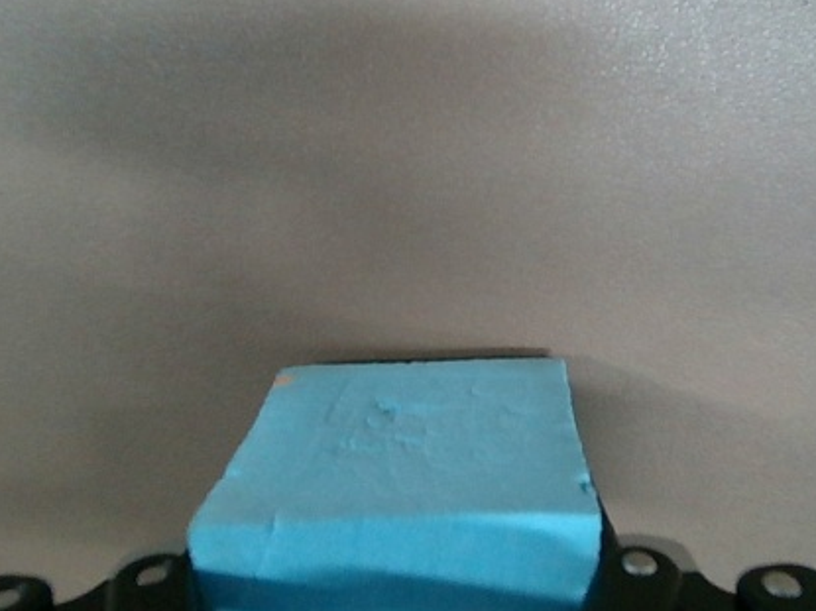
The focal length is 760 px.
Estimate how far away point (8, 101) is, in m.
0.161
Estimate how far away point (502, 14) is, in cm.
15.3
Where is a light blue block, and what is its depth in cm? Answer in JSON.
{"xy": [400, 523], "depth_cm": 10.7}
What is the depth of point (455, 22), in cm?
15.4
